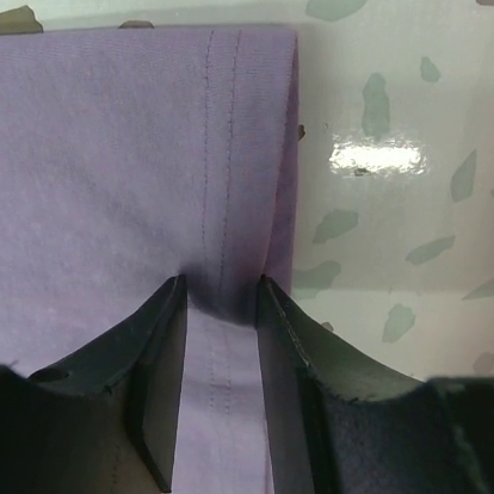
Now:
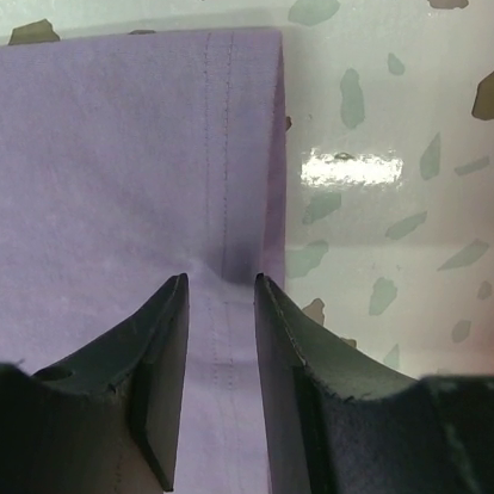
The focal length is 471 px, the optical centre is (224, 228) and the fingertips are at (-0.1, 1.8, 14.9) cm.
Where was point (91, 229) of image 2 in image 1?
[78, 241]
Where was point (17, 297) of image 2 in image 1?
[1, 306]
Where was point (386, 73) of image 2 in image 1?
[417, 79]
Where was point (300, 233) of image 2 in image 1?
[309, 253]
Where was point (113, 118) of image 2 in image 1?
[103, 121]
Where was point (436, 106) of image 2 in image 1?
[474, 119]
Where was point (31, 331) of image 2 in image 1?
[17, 340]
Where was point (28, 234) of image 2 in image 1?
[10, 242]
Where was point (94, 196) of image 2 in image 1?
[82, 206]
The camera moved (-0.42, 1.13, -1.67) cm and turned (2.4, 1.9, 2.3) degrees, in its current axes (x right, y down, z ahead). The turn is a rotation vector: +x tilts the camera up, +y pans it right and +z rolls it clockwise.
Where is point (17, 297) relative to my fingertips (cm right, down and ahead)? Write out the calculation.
Same point in image 1: (1, 306)
Lens distortion: small
Without the rotation = (1, 306) rotated by (-2.4, -1.9, -2.3) degrees = (-17, 337)
Shift in y = 337 − 297 = 40 px
Pixels from centre = 337 − 228 = 109 px
Depth = (focal length × move down − pixels from centre × move ahead) ÷ shift = (471 × 1.13 − 109 × (-1.67)) ÷ 40 = (532.23 − (-182.03)) ÷ 40 = 714.26 ÷ 40 = 17.9 cm
Right of the camera = (x − centre x) × depth ÷ focal length = (17 − 224) × 17.9 ÷ 471 = -7.9 cm
Down from the camera = (y − centre y) × depth ÷ focal length = (297 − 228) × 17.9 ÷ 471 = 2.6 cm
Offset = (right, down, depth) − fingertips = (-7.9, 2.6, 17.9) − (-0.1, 1.8, 14.9) = (-7.8, 0.8, 3.0) cm
Would closing now pinch that exact spot? no
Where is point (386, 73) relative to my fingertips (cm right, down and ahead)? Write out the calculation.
Same point in image 1: (417, 79)
Lens distortion: small
Without the rotation = (417, 79) rotated by (-2.4, -1.9, -2.3) degrees = (391, 95)
Shift in y = 95 − 73 = 22 px
Pixels from centre = 95 − 228 = -133 px
Depth = (focal length × move down − pixels from centre × move ahead) ÷ shift = (471 × 1.13 − (-133) × (-1.67)) ÷ 22 = (532.23 − 222.11) ÷ 22 = 310.12 ÷ 22 = 14.1 cm
Right of the camera = (x − centre x) × depth ÷ focal length = (386 − 224) × 14.1 ÷ 471 = 4.8 cm
Down from the camera = (y − centre y) × depth ÷ focal length = (73 − 228) × 14.1 ÷ 471 = -4.6 cm
Offset = (right, down, depth) − fingertips = (4.8, -4.6, 14.1) − (-0.1, 1.8, 14.9) = (4.9, -6.4, -0.8) cm
Would closing now pinch that exact spot? no
